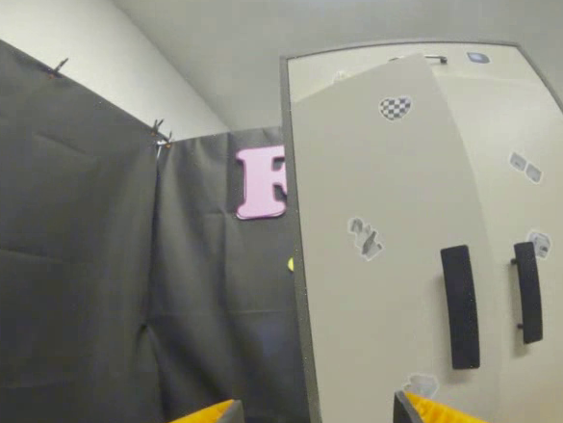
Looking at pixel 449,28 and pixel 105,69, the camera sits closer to pixel 105,69.
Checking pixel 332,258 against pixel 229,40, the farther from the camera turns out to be pixel 229,40.
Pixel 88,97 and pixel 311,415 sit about 51.4 inches from each other.
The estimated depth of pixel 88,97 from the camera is 37.2 inches.
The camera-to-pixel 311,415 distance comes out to 14.4 inches.
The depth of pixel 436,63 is 19.6 inches.
